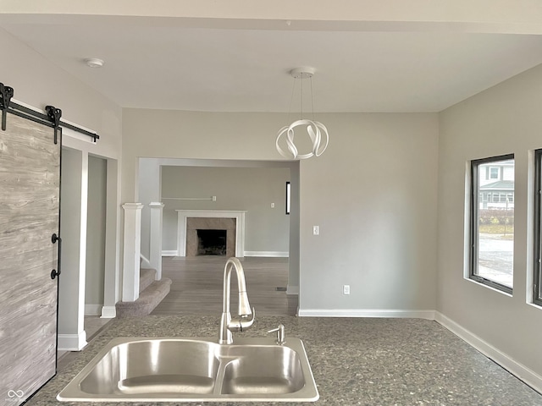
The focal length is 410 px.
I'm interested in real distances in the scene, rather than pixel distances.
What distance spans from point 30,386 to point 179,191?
25.6 ft

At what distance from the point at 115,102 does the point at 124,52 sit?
1.75 m

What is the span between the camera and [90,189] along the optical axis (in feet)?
15.9

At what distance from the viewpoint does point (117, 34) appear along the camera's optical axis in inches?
104

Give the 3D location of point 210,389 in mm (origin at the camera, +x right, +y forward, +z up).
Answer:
(-226, 1524, -698)

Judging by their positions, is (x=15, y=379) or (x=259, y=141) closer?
(x=15, y=379)

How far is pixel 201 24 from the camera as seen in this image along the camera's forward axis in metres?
1.84

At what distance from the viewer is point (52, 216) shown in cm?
296

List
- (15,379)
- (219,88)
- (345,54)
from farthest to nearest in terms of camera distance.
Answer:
(219,88)
(345,54)
(15,379)

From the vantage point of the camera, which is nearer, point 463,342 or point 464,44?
point 463,342

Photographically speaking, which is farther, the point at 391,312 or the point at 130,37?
the point at 391,312

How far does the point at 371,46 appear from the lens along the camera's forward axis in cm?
282

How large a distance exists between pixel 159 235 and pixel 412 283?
4.03m

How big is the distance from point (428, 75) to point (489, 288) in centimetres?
202

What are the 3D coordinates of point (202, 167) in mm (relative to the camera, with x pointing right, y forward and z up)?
(-1708, 10219, 880)

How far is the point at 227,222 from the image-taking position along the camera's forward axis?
1032 cm

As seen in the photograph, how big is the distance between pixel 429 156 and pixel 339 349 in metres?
3.90

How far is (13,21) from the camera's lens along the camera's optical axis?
1.79 metres

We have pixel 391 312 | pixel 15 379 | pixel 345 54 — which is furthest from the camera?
pixel 391 312

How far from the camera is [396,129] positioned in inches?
193

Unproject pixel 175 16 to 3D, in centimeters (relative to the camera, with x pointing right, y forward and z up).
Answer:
(-41, 175, 80)

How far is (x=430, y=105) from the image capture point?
451cm

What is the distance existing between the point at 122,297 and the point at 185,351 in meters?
3.64
